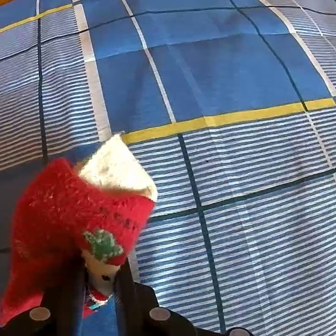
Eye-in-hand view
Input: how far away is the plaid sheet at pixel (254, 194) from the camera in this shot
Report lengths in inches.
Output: 5.5 in
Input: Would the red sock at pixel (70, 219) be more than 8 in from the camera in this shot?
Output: no
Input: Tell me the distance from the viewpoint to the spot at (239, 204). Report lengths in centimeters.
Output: 13.6 cm
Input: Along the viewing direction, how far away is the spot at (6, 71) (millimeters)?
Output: 170 mm
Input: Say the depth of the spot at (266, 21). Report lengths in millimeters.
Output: 197 mm
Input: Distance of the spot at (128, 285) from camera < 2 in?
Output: no
